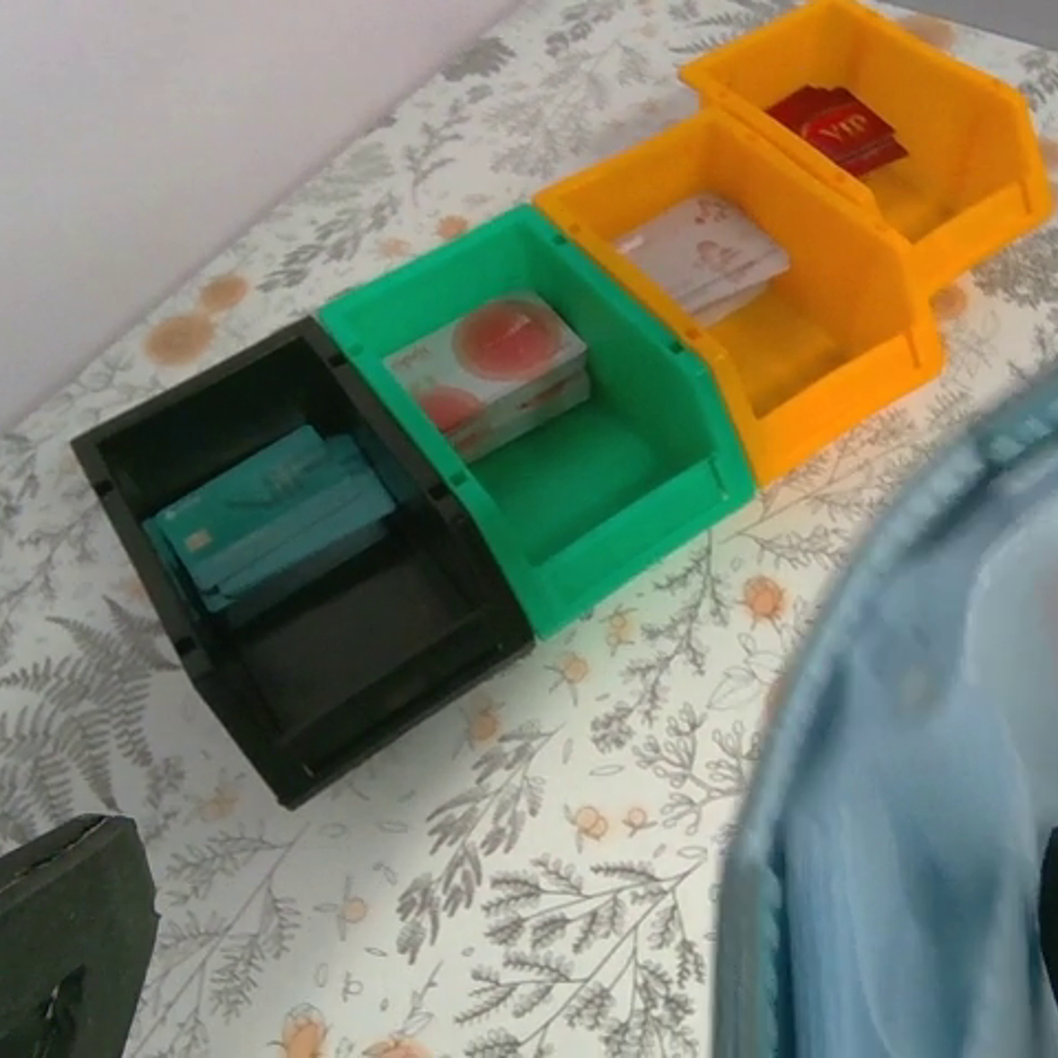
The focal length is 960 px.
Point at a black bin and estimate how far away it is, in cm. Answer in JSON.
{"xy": [325, 666], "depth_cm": 43.2}
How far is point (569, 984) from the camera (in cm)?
35.8
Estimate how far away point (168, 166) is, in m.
0.531
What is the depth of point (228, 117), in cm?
54.9
